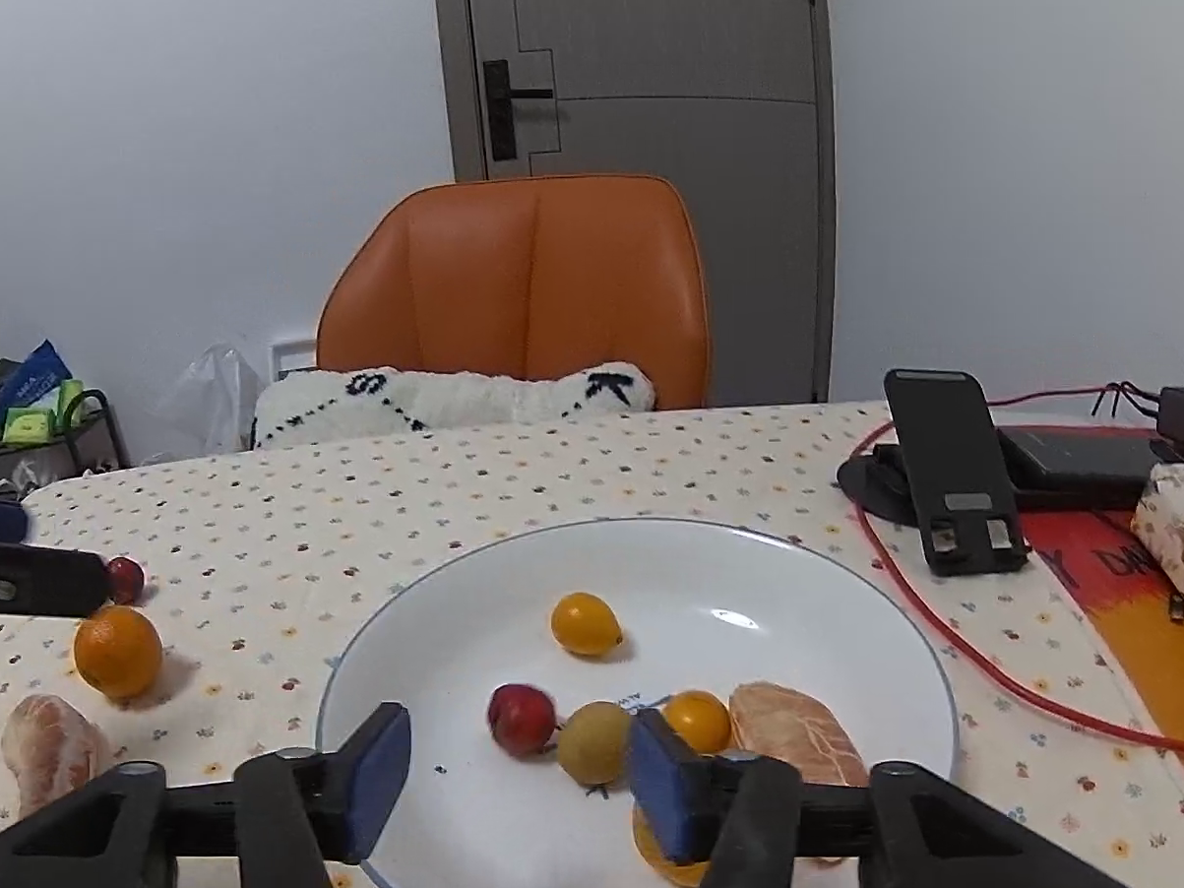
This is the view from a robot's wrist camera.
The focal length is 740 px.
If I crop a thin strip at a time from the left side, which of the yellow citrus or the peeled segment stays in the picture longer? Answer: the peeled segment
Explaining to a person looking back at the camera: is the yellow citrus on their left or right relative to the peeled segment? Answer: right
